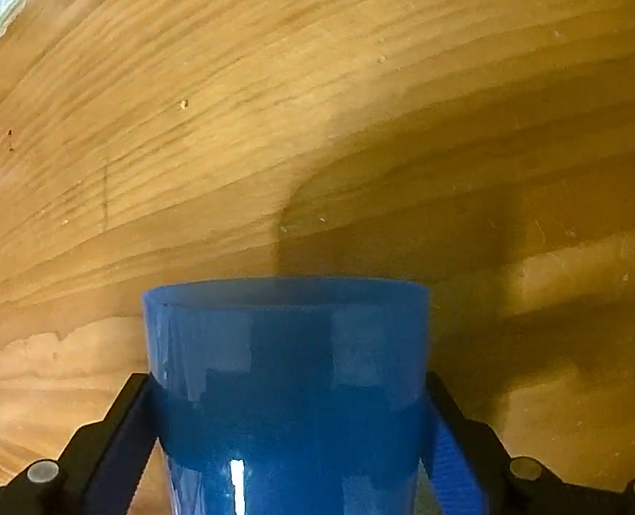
<question>Is distance camera to the cup @ 287,446 smaller than 40 millimetres?
A: No
B: Yes</question>
<answer>A</answer>
<question>I want to know how far pixel 409,354 is from the camera.
A: 88 millimetres
B: 31 millimetres
C: 18 millimetres
D: 52 millimetres</question>
<answer>A</answer>
<question>Next, the distance between the cup @ 287,446 and pixel 471,392.
A: 64 millimetres
B: 102 millimetres</question>
<answer>A</answer>
<question>What depth does the camera see pixel 43,178 at?
A: 496 millimetres
B: 109 millimetres
C: 232 millimetres</question>
<answer>C</answer>
